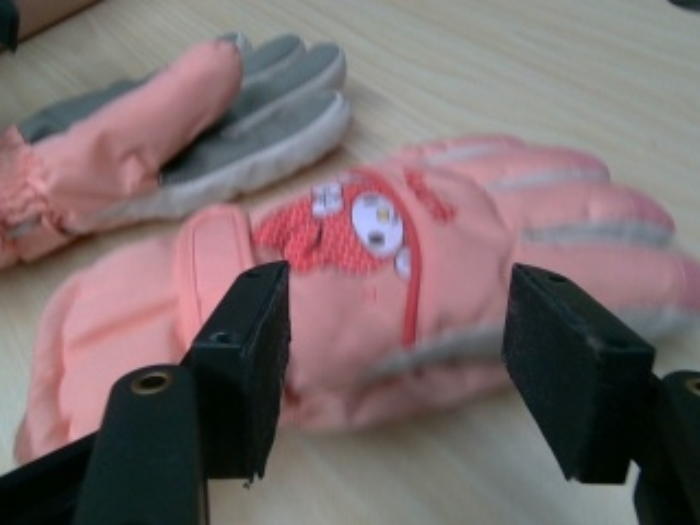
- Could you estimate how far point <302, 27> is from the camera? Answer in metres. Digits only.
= 0.30
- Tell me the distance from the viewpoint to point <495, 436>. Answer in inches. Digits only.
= 6
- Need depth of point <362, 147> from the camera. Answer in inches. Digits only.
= 9
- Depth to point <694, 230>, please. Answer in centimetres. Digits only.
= 19
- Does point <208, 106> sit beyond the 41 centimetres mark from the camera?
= nope
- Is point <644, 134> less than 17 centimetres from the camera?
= nope
